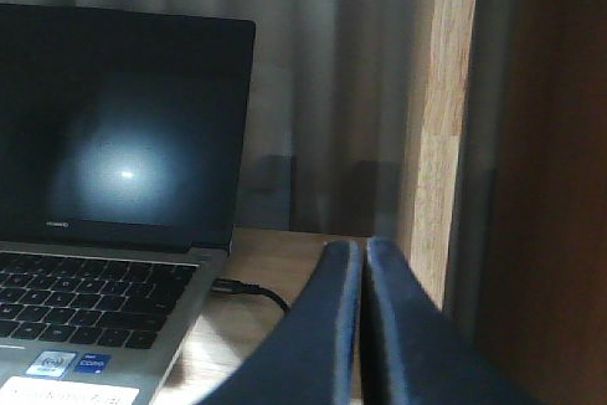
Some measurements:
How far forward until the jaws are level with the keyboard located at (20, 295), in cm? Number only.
28.1
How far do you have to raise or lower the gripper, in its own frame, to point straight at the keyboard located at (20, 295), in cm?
down by 20.3
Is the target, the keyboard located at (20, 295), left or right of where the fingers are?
left
